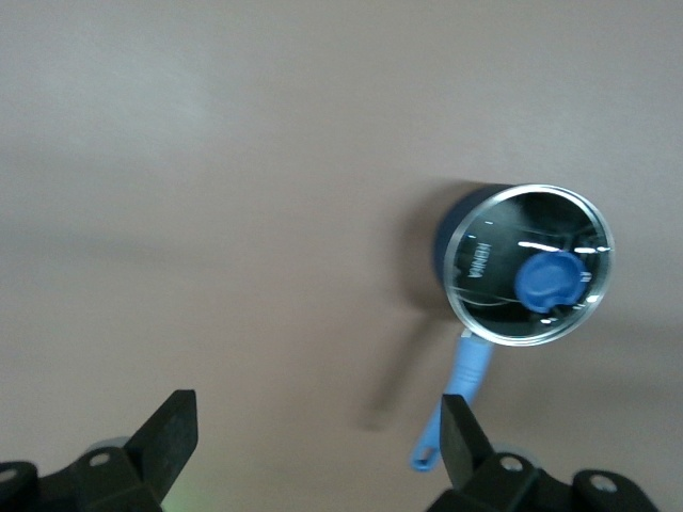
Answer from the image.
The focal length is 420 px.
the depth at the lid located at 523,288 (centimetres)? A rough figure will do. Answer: Approx. 40 cm.
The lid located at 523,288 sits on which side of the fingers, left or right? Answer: Right.
